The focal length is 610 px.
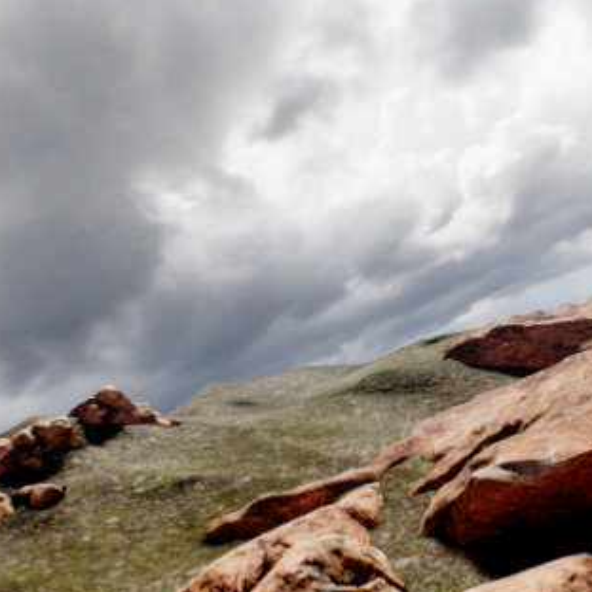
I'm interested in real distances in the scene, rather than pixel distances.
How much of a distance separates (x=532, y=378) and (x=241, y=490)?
3875 cm

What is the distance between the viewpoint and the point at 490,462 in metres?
48.0

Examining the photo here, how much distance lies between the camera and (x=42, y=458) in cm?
8084

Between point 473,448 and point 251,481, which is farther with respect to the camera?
point 251,481

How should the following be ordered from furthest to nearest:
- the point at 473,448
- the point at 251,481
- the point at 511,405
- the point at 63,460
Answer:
the point at 63,460 → the point at 251,481 → the point at 511,405 → the point at 473,448

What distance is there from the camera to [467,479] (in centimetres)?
4597

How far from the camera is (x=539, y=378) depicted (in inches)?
2896

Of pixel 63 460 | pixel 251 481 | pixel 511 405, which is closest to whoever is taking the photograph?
pixel 511 405

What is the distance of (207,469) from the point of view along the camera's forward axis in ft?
246

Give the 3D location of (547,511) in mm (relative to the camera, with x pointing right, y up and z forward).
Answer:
(20268, -17557, 45246)

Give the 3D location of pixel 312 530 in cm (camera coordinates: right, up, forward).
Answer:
(159, -2071, 5140)

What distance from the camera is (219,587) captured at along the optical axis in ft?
151

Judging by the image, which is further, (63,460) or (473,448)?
(63,460)

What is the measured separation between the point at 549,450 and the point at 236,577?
26.4 meters

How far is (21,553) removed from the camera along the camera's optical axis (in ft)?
209

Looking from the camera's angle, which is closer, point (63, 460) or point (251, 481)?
point (251, 481)

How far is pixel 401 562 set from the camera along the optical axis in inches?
1825

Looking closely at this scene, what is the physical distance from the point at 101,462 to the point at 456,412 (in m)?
46.0

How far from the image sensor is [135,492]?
236 feet

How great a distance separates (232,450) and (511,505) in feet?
141

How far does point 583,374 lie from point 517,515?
28.6 meters

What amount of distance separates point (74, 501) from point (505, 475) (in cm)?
5072

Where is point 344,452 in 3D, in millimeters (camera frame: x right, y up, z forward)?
(6044, -19125, 70725)
